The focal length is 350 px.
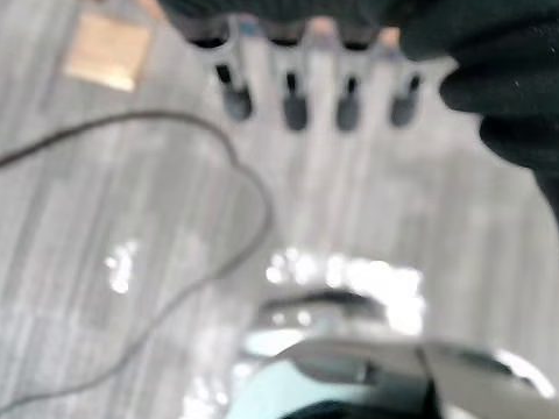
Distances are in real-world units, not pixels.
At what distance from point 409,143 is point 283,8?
1.820 feet

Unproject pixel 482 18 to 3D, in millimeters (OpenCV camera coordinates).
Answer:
(31, -29, 50)

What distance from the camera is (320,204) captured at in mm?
588

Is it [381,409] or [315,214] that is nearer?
[381,409]

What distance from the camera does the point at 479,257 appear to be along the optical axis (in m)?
0.577

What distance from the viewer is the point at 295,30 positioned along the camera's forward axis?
0.361ft

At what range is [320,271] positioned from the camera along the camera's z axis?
58.1 cm

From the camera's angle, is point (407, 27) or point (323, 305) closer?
point (407, 27)

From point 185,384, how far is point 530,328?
22.97 inches

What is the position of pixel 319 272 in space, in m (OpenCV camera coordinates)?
(0.068, 0.106, 0.581)

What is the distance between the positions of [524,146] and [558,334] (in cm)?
72.4

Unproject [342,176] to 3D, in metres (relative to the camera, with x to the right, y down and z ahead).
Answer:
(0.109, -0.056, 0.588)

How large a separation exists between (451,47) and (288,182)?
532 millimetres

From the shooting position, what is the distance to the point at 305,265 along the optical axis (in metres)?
0.581

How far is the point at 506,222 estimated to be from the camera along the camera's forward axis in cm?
58.7

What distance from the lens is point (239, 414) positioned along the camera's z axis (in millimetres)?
157

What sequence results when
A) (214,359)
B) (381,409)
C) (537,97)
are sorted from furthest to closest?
(214,359), (381,409), (537,97)

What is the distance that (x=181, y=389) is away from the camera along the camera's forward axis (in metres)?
0.571

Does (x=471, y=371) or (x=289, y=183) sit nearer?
(x=471, y=371)

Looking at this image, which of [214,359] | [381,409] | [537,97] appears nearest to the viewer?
[537,97]

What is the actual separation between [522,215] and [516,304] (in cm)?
15.4

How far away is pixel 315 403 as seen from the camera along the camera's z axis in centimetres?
13.5

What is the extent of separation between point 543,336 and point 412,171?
1.200 ft
